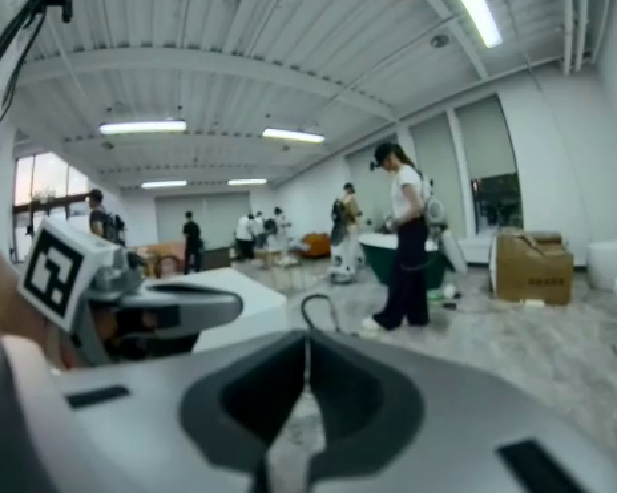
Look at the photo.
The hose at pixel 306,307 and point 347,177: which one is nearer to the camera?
The hose at pixel 306,307
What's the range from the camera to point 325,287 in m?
2.96 metres
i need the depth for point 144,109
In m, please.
2.01 metres
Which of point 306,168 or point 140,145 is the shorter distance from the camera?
Point 140,145
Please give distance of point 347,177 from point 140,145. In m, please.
4.57 metres
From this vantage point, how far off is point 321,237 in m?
5.38 metres
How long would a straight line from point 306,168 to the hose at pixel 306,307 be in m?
4.59 metres
